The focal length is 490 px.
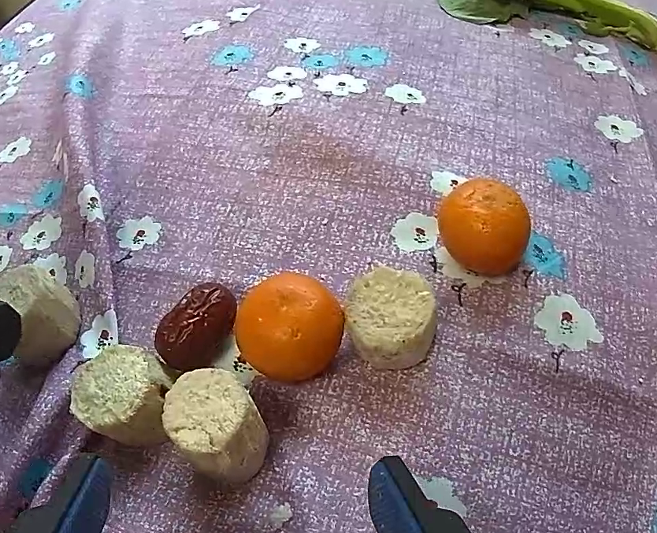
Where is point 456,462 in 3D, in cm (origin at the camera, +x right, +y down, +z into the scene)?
(4.1, 5.8, 13.7)

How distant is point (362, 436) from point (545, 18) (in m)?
0.303

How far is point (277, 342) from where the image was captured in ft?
0.461

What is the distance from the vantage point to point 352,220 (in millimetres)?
192

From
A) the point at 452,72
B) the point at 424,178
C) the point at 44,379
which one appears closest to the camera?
the point at 44,379

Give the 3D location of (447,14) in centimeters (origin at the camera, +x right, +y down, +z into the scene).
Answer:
(8.5, -16.8, 28.6)

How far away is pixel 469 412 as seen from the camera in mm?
146

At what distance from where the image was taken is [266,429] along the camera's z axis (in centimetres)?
14.0

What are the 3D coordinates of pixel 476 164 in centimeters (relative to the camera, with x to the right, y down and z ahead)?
(6.6, -4.6, 20.6)

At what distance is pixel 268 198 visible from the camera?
0.202 metres

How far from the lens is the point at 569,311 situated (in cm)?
16.2

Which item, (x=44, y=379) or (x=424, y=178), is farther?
(x=424, y=178)

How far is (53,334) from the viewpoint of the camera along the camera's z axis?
15.5cm

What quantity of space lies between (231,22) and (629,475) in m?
0.335

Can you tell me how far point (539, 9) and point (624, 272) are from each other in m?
0.221

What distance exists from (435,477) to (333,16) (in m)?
0.281

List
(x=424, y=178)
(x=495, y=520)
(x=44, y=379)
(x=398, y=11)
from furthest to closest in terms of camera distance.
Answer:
(x=398, y=11) > (x=424, y=178) > (x=44, y=379) > (x=495, y=520)

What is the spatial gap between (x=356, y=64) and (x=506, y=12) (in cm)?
12.4

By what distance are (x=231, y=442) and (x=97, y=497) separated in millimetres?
39

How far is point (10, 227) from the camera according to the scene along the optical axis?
0.704ft

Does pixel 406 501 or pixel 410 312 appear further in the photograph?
pixel 410 312

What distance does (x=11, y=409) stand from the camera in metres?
0.156

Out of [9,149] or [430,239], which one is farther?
[9,149]
